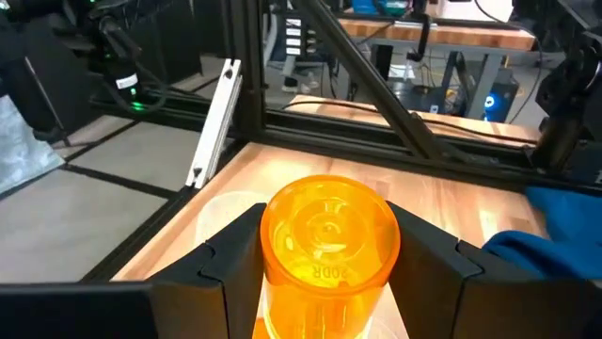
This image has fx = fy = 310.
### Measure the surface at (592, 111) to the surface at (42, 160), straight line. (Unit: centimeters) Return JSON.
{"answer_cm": 253.2}

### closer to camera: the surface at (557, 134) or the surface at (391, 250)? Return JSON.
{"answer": "surface at (391, 250)"}

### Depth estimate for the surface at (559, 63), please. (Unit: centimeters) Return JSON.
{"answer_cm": 30.6}

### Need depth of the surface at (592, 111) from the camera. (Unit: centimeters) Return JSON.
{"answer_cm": 27.1}

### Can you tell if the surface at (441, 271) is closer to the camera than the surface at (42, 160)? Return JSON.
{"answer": true}

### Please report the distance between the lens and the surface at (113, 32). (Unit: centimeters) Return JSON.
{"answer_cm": 42.2}

